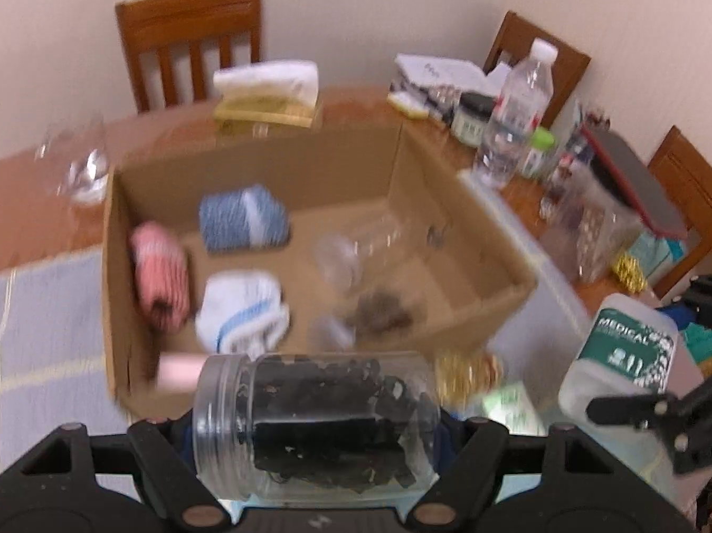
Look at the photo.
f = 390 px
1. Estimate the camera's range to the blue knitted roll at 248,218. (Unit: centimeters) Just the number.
34.9
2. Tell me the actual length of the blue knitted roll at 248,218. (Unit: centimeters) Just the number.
8.3
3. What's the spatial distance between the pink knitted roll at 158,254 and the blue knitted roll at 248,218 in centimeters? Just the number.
9.1
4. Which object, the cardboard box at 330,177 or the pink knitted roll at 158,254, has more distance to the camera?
cardboard box
